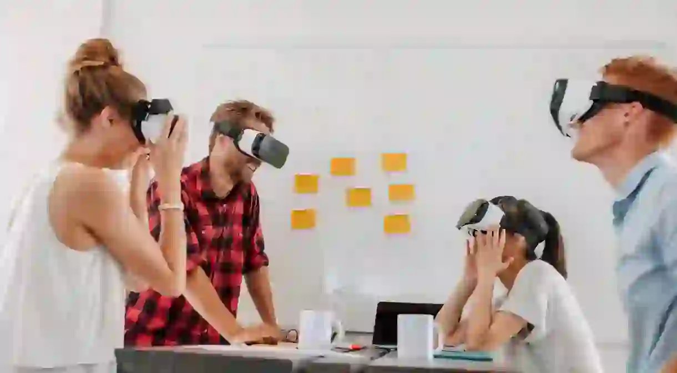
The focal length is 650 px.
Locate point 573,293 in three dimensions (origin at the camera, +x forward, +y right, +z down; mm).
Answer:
(2400, 863, 391)

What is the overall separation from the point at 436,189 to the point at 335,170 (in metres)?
0.40

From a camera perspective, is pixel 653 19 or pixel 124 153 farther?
pixel 653 19

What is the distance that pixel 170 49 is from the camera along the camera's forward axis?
2.67 metres

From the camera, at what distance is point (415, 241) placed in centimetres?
250

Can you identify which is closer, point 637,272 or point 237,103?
point 637,272

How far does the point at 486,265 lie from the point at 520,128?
739mm

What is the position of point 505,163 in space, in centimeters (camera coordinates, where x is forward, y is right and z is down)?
(248, 63, -9)

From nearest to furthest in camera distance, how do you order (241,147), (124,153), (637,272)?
(637,272) < (124,153) < (241,147)

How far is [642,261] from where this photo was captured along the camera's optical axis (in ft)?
4.33

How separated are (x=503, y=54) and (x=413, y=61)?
34 centimetres

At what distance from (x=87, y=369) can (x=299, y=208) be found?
4.12ft

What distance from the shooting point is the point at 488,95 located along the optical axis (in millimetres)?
2502

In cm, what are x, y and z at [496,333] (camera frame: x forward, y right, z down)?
(171, 41, 38)

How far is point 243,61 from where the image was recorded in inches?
104

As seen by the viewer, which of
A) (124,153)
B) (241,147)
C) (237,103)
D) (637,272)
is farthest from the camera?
(237,103)

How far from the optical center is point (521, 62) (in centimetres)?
250

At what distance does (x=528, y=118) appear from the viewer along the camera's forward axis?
8.16 feet

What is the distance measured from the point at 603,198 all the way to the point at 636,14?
0.70m

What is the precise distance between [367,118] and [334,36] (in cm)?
35

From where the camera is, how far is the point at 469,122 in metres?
2.50

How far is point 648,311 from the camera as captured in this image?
1.32 m

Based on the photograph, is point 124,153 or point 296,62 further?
point 296,62
